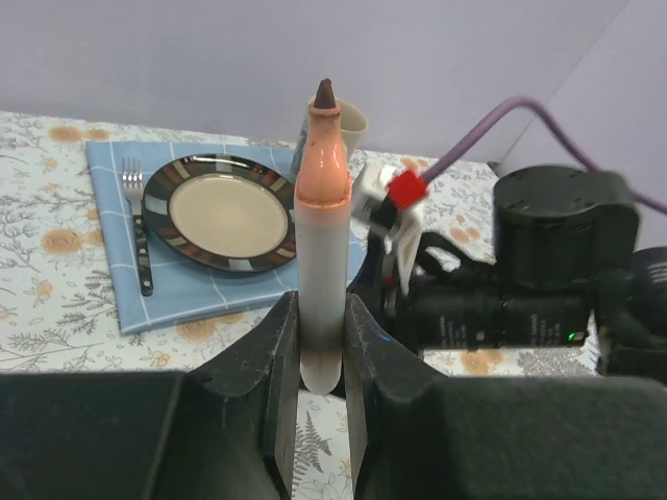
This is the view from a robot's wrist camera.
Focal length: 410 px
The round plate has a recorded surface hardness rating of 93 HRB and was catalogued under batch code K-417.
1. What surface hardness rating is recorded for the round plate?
The recorded surface hardness rating of the round plate is 93 HRB.
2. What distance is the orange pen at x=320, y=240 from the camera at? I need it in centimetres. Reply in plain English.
10.3 cm.
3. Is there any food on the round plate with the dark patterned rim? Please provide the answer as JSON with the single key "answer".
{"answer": "no"}
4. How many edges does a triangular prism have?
Nine edges
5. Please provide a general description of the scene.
A dark gripper holds an upright object with an orange upper section, a dark pointed tip and a pale body above a table with a floral covering. On the table, a fork and a dark-rimmed plate rest on a blue mat, with a pale cup near the back. Black mechanical equipment with a purple cable is visible on the right, and a plain light wall stands behind the table.
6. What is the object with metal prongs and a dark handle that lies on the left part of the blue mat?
A fork
